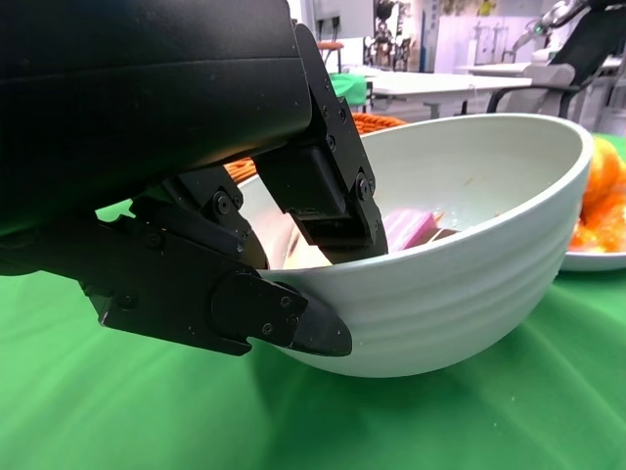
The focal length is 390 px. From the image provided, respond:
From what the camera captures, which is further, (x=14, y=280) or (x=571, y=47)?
(x=571, y=47)

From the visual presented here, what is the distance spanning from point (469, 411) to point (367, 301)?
11.1cm

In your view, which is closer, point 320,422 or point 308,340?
point 308,340

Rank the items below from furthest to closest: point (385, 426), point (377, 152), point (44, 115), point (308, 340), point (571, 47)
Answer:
point (571, 47) > point (377, 152) > point (385, 426) > point (308, 340) > point (44, 115)

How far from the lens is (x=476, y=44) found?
215.10 inches

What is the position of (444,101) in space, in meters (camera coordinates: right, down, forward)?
(0.407, -0.440, 1.247)

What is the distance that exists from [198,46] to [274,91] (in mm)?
18

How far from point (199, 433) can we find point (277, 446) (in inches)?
1.67

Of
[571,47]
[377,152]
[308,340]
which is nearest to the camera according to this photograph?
[308,340]

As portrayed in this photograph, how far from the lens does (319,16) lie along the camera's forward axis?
1453 millimetres

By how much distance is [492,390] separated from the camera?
20.2 cm

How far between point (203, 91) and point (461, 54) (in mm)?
6421

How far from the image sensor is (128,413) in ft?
0.665

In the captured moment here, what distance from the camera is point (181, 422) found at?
0.650ft

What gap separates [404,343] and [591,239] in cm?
26.2

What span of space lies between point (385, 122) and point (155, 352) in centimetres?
35.6

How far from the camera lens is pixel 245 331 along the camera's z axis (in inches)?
3.87

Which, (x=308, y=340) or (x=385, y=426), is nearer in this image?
(x=308, y=340)

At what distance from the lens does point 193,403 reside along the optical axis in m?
0.208

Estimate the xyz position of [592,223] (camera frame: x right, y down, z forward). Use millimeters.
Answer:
(234, -11, 325)

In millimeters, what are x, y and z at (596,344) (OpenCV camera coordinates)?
(165, 64, 226)

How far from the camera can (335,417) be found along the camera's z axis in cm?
19.3

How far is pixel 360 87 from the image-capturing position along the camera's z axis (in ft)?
3.402
